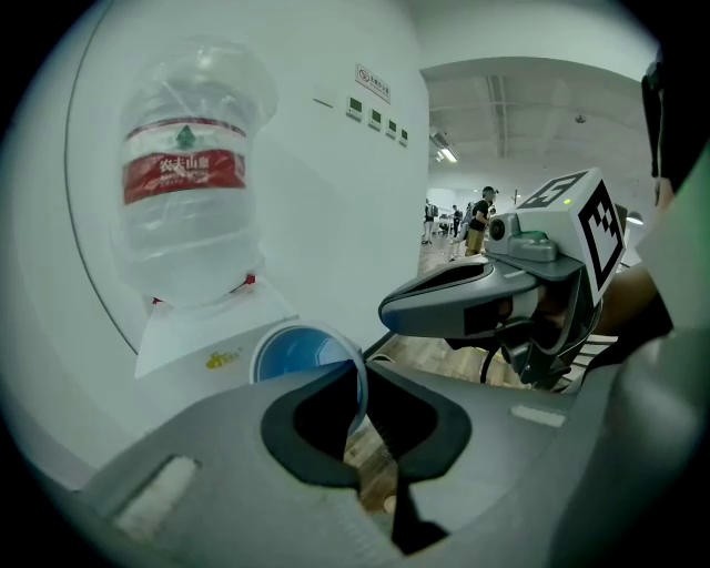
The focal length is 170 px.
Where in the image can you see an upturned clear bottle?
(188, 178)

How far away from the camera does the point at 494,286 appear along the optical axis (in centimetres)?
8.1

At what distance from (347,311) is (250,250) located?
2.093ft

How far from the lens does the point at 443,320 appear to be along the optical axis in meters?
0.094

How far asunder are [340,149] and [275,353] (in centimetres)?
70.6

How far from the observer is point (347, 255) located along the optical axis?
0.746 metres

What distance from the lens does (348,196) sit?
650mm

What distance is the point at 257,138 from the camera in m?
0.342

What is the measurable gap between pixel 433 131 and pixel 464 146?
2.089m

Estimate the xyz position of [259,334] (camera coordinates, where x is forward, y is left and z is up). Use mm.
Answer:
(243, 160, -87)

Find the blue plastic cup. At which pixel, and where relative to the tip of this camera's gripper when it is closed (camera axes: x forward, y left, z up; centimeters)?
(293, 355), offset (0.7, 5.7, -0.3)

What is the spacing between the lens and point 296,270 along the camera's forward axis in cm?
57.5

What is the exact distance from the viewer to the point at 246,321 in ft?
0.806

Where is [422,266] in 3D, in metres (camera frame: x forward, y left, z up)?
(3.265, -1.308, 0.286)

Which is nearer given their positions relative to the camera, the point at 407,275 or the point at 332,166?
the point at 332,166

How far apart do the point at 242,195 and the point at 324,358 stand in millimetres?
275

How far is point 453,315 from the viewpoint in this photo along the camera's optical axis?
3.56 inches

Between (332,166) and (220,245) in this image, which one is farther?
(332,166)

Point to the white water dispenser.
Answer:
(212, 334)

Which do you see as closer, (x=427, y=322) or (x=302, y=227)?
(x=427, y=322)
